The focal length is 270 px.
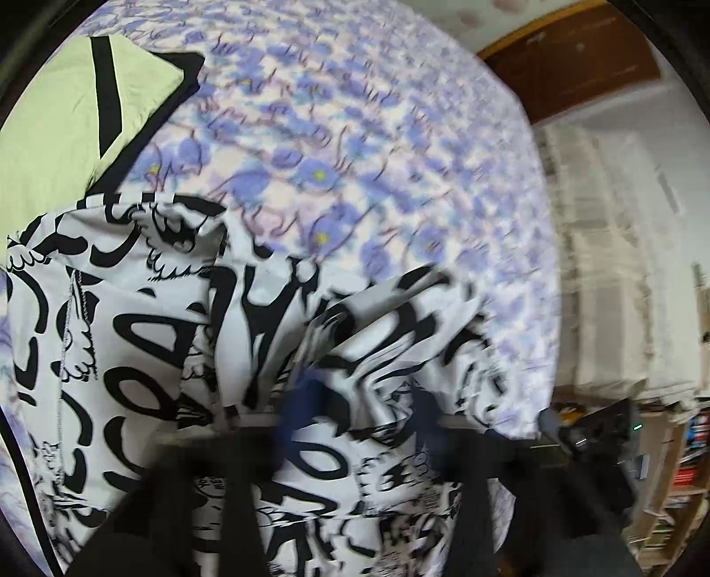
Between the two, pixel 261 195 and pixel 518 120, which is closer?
pixel 261 195

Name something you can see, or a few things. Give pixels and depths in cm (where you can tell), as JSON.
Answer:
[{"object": "big black-and-white cartoon-print garment", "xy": [146, 337], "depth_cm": 17.2}, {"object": "brown door", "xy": [577, 67]}]

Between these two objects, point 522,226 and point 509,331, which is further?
point 522,226

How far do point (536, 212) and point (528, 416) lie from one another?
52.1 cm

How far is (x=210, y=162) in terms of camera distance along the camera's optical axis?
21.7 centimetres

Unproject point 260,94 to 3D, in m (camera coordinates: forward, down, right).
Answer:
(0.251, -0.253, -0.113)

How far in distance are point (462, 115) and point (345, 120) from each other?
1.228 feet

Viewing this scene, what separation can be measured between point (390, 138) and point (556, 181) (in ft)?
4.172

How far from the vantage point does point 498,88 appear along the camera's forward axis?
708mm

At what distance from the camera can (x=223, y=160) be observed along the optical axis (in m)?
0.224

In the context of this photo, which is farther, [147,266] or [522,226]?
[522,226]

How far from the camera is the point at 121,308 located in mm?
162

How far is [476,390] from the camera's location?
0.367 metres

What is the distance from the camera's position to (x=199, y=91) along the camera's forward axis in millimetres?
210

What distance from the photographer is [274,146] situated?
0.254 metres

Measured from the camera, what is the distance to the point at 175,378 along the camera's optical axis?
182mm

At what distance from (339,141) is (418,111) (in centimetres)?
22.9

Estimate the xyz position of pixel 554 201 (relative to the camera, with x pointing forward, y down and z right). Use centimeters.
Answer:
(101.7, -49.4, 100.3)
